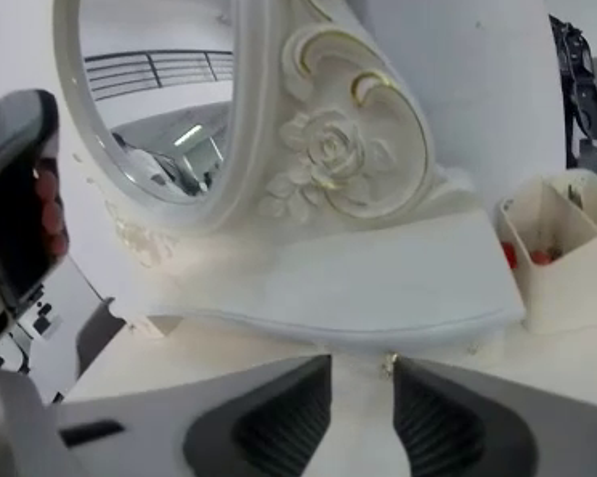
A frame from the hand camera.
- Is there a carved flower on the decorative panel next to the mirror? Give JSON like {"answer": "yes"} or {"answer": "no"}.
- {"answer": "yes"}
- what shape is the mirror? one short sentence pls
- The mirror looks oval, with its top cut off by the image edge.
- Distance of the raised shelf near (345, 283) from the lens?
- 7.9 inches.
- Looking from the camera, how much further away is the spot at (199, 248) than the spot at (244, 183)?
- My estimate is 5.8 inches.
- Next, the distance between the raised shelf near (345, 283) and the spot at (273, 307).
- Close to 2.8 inches.
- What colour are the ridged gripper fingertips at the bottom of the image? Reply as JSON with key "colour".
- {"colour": "black"}
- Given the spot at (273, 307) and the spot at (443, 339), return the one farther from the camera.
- My answer is the spot at (273, 307).
